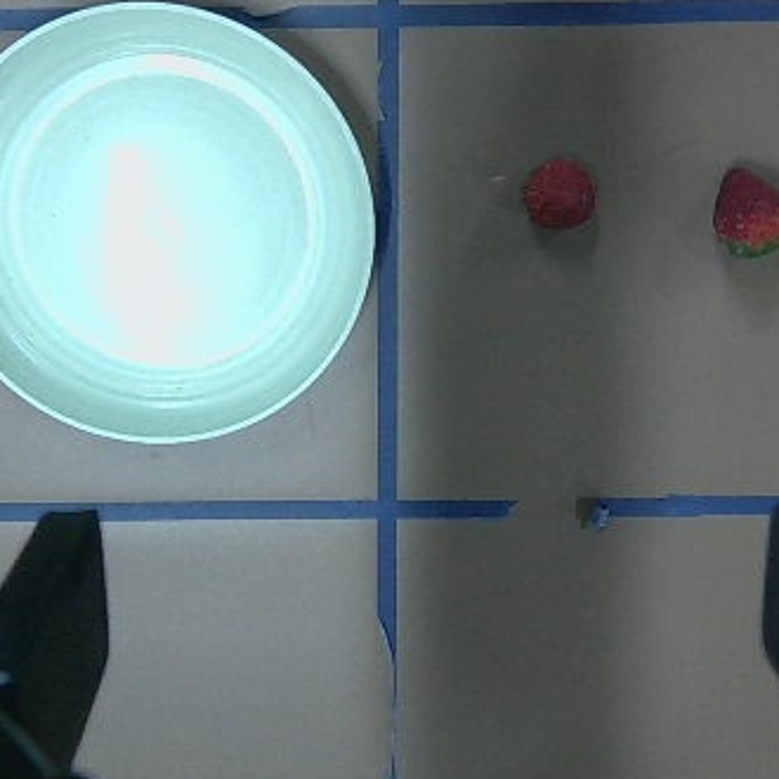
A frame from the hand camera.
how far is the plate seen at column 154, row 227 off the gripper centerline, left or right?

Probably 11.0 cm left.

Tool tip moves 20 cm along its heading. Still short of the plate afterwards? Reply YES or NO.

YES

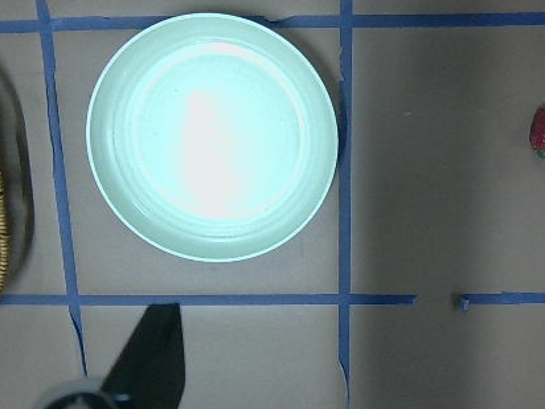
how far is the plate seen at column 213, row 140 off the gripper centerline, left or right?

Probably 10.7 cm left.

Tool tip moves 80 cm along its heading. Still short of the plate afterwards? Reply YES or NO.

NO

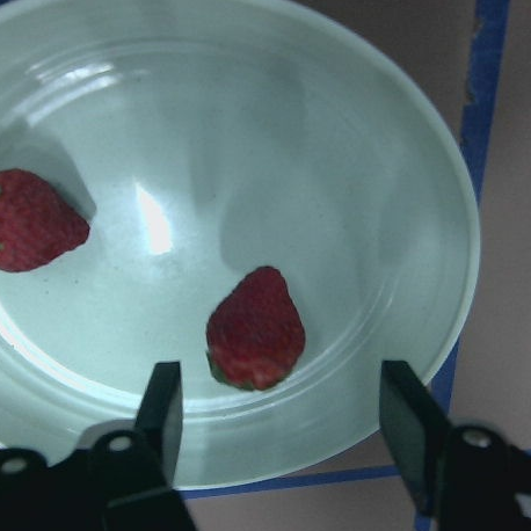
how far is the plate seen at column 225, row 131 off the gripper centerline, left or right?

Probably 1.7 cm left.

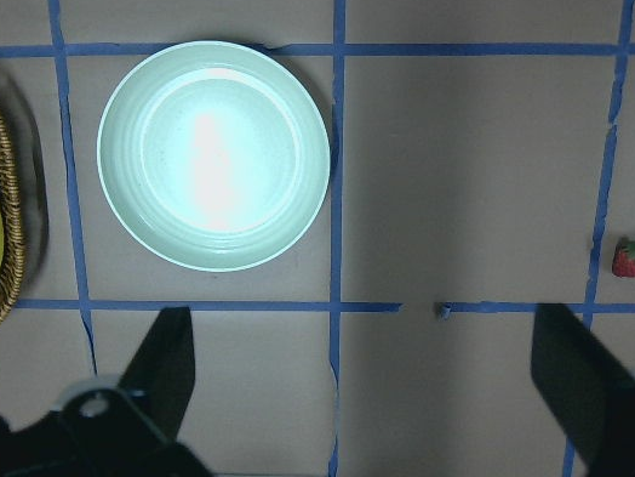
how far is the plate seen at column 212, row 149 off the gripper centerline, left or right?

Probably 11.3 cm left.

